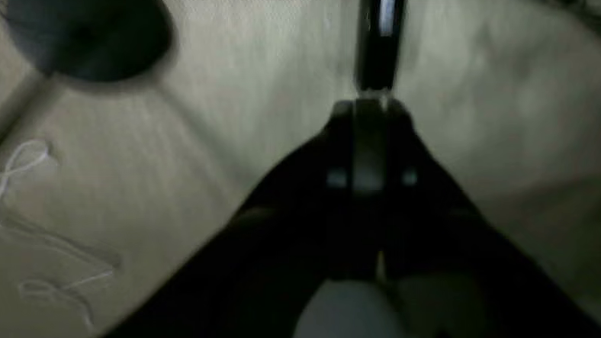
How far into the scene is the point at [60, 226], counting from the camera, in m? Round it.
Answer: 0.28 metres
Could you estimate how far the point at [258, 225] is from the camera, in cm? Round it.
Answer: 8 centimetres
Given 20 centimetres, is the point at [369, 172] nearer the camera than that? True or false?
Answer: true
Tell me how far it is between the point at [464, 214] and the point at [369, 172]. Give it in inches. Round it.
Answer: 1 inch
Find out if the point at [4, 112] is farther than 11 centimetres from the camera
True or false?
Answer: true
